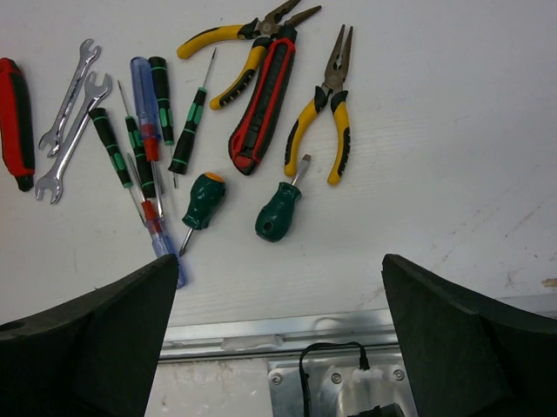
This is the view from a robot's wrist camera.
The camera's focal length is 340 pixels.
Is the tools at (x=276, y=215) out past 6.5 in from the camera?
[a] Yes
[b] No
[a]
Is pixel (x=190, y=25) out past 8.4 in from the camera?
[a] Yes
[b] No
[a]
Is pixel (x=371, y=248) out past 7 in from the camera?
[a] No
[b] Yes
[b]
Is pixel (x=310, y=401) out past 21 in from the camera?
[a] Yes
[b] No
[b]
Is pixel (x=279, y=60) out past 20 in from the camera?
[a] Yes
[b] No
[b]
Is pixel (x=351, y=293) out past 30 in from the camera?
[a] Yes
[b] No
[b]
